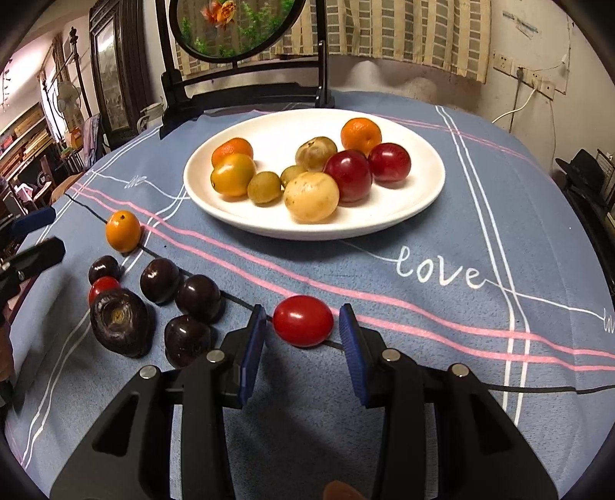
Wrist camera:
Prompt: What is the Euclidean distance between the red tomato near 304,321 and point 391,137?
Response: about 24.2 cm

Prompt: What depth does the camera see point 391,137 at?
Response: about 24.7 cm

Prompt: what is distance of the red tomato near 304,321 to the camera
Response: about 11.0 cm

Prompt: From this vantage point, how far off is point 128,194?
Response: about 24.1 cm

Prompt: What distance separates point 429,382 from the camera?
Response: about 6.5 cm

